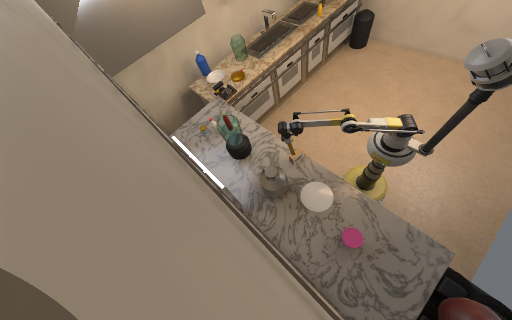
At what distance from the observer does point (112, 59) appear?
2023 mm

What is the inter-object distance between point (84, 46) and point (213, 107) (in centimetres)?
129.6

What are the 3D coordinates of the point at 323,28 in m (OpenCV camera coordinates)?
(1.034, -2.015, 2.986)

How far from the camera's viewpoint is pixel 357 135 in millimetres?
2816

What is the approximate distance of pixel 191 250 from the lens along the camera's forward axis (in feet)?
0.12

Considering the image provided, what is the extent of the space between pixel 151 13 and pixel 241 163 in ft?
6.02

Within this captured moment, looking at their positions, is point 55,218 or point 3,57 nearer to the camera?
point 55,218

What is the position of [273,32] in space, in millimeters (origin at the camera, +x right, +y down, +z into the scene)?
(258, -1880, 2873)

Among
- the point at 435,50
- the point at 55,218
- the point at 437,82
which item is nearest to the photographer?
the point at 55,218

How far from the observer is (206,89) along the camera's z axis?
8.547 ft

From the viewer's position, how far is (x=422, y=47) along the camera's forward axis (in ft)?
10.77

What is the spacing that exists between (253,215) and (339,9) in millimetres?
3421

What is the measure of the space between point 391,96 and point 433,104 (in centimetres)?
53.7

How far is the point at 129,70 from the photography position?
2366mm

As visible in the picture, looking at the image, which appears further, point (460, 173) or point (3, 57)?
point (460, 173)

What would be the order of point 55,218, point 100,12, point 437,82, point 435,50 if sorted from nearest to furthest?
point 55,218, point 100,12, point 437,82, point 435,50

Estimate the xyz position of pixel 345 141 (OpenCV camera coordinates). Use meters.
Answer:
(1.290, -0.267, 2.808)

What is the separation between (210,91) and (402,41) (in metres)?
3.49

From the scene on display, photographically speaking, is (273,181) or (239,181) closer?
(273,181)

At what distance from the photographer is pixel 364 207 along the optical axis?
1.50 m

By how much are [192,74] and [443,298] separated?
3.48m

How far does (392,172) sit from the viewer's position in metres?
2.46

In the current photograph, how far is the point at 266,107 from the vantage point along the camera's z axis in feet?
10.21
